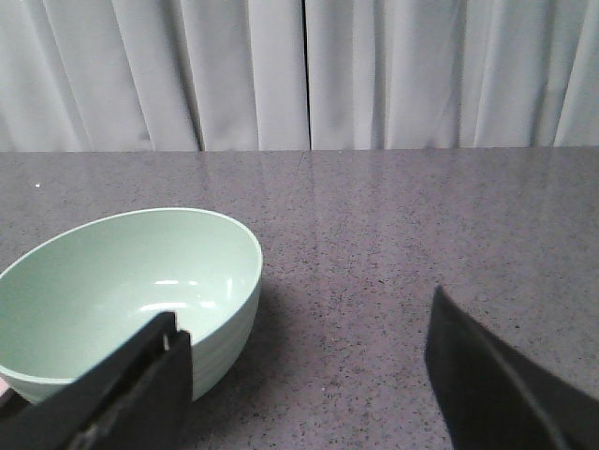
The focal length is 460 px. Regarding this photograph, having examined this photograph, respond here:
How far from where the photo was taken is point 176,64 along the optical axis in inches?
29.77

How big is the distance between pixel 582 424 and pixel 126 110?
2.739ft

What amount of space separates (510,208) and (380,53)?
0.31 m

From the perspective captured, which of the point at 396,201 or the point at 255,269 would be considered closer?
the point at 255,269

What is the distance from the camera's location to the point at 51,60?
76.6cm

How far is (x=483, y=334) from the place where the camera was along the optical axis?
3.69 inches

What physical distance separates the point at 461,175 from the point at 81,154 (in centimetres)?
65.6

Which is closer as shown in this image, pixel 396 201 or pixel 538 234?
pixel 538 234

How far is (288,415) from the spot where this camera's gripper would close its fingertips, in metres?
0.25

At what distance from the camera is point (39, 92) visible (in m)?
0.81

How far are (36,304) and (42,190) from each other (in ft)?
1.33

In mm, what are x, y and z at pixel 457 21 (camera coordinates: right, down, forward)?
(231, -277, 668)

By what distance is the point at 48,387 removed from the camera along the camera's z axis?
10.22 inches

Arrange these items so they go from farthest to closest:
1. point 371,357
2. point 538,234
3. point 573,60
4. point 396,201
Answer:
point 573,60, point 396,201, point 538,234, point 371,357

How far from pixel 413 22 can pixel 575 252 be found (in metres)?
0.38

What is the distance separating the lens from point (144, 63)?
29.41 inches

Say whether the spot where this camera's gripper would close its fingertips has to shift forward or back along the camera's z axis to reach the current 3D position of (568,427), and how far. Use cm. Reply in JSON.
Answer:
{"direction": "back", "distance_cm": 5.3}

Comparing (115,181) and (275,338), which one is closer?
(275,338)

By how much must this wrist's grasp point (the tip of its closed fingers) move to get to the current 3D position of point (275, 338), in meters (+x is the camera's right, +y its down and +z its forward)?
(-0.022, 0.078, 0.292)

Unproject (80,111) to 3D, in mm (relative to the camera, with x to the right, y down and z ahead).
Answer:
(-377, -179, 809)

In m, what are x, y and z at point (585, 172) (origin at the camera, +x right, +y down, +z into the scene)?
(0.406, -0.059, 0.654)

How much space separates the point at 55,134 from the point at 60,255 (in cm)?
54.6

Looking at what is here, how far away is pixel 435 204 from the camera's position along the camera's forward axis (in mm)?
601

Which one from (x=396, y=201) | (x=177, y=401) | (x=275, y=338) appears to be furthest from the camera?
(x=396, y=201)

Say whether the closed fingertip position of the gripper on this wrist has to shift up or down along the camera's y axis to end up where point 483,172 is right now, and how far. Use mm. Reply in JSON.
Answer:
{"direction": "up", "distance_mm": 94}

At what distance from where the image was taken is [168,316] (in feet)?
0.35

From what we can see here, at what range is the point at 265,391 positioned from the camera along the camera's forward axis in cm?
36.1
